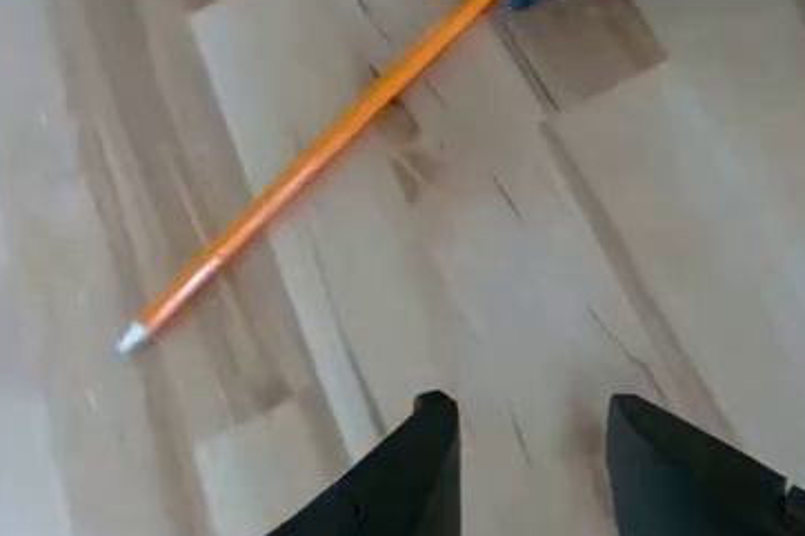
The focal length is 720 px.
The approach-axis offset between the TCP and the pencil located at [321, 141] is 13.4 cm.
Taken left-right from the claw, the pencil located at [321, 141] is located 6.0 cm to the left.
